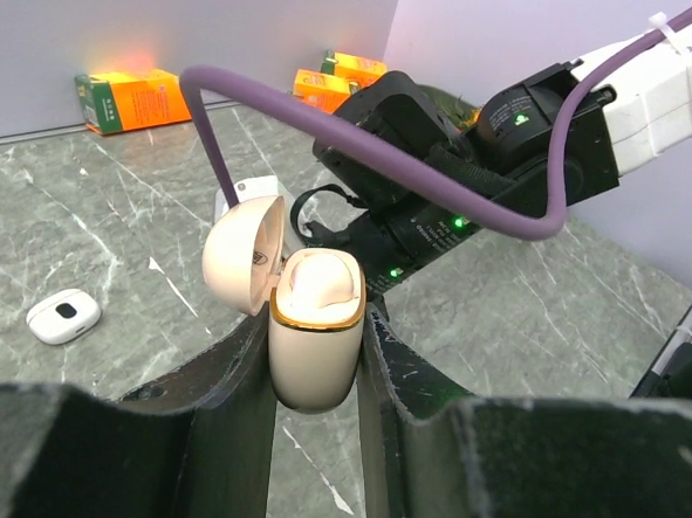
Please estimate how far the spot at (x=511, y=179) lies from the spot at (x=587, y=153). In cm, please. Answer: 4.2 cm
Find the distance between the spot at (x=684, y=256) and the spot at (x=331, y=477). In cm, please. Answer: 65.1 cm
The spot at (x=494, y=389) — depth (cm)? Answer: 45.6 cm
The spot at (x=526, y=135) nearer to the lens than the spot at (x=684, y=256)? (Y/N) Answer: Y
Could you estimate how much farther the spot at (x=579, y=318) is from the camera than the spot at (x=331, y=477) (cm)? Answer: 20.3 cm
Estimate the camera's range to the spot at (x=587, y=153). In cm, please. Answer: 24.9 cm
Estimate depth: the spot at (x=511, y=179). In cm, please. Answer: 25.5 cm
